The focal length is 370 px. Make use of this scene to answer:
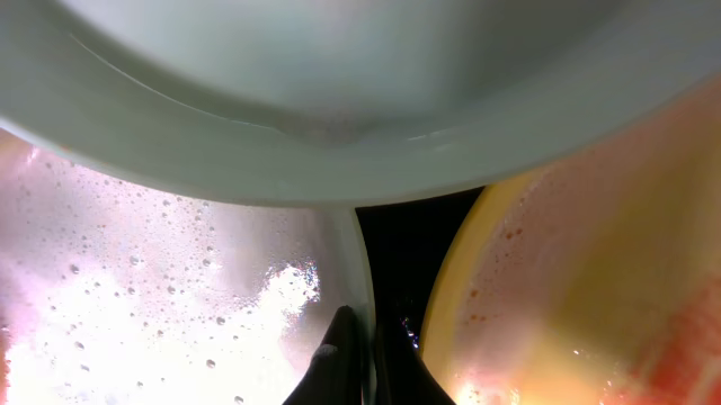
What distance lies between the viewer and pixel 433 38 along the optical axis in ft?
0.297

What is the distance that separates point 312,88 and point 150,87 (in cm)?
4.6

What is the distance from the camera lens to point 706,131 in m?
0.091

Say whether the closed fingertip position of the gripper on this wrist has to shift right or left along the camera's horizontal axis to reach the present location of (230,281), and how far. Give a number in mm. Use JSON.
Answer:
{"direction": "left", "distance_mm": 38}

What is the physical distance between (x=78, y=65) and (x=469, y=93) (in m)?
0.105

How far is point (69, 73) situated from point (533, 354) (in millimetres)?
152

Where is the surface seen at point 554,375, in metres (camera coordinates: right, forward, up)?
(0.058, 0.106, -0.051)

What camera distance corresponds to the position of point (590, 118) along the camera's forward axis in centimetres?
8.8

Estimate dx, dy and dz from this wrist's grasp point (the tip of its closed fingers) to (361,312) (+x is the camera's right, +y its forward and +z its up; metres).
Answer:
(0.001, 0.001, 0.006)

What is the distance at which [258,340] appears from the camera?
0.111 metres

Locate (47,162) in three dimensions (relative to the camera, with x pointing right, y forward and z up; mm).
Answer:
(-92, 107, 11)

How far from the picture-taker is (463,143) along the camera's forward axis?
9.4 cm

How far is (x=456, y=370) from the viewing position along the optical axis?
4.03 inches

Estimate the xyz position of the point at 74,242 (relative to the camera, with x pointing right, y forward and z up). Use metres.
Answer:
(-0.088, 0.113, -0.013)

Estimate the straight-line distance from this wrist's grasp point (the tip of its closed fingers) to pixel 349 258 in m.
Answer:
0.020

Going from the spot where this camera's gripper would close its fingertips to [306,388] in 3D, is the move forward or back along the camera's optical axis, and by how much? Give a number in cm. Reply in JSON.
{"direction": "back", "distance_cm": 3.7}

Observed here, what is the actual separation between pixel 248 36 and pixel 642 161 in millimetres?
108

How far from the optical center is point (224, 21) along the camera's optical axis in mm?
93

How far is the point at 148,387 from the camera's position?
121 mm

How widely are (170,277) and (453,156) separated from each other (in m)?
0.091

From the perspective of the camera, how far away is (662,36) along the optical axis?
0.280 feet
